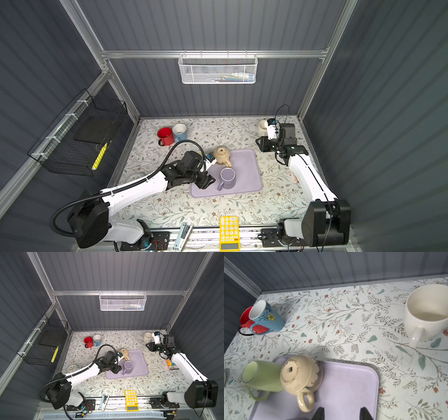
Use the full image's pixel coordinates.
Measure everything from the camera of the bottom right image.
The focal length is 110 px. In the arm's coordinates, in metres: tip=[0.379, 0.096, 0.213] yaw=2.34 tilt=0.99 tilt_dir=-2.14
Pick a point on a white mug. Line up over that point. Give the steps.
White mug: at (432, 309)
Spot straight below the gripper: (370, 411)
Gap right in the image ≈ 0.169 m
Gap up in the image ≈ 0.194 m
Image right, in the arm's axes = (cos(yaw), sin(yaw)) = (cos(2.34), sin(2.34)) = (-0.696, 0.718)
Image up, in the arm's axes = (-sin(yaw), cos(yaw)) = (-0.718, -0.696)
Move = gap right · image right + gap up · image up = 0.169 · (-0.696, 0.718) + 0.194 · (-0.718, -0.696) = (-0.257, -0.014) m
Target = tip + move = (0.379, 0.096) + (-0.257, -0.014) = (0.122, 0.082) m
Length of the move = √((-0.257)² + (-0.014)²) = 0.257 m
Lined up to begin with (within 0.02 m)? 0.257 ≥ 0.02, so no
